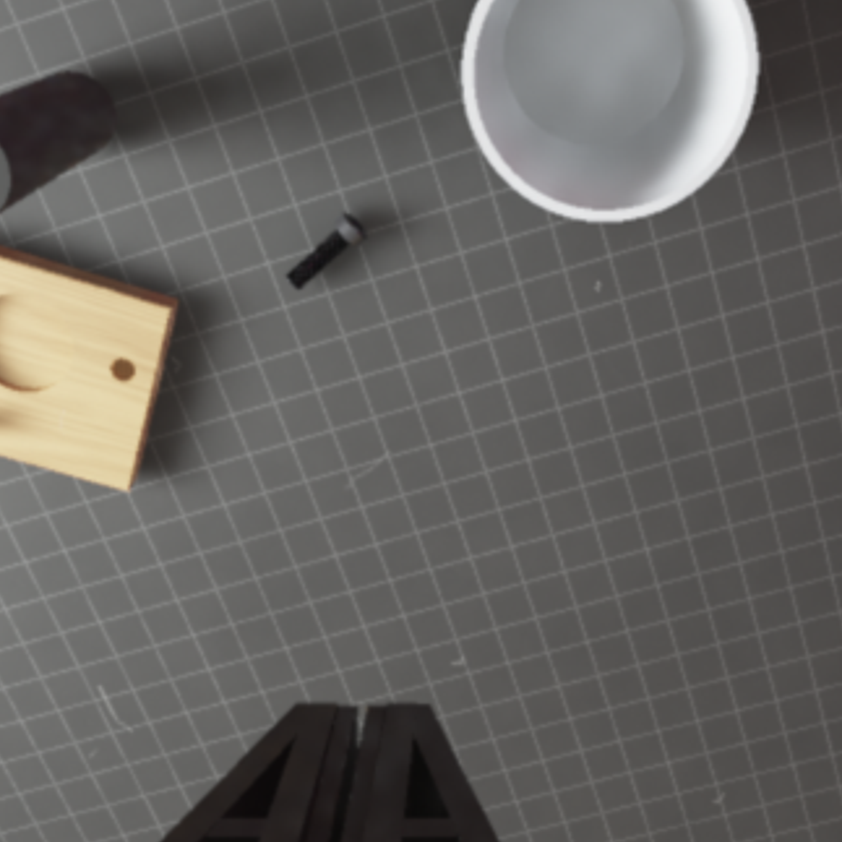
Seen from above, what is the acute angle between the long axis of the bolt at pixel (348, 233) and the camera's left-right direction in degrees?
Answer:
43°
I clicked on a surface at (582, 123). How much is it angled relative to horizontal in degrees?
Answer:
0°
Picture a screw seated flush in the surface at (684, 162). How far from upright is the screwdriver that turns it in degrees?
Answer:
86°
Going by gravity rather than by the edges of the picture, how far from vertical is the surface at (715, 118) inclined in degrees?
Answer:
5°
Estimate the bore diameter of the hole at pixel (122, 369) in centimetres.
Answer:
0.7 centimeters
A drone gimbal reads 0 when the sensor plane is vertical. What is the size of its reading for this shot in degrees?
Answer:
69°
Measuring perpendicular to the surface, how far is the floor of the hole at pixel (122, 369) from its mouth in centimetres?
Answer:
0.5 centimeters
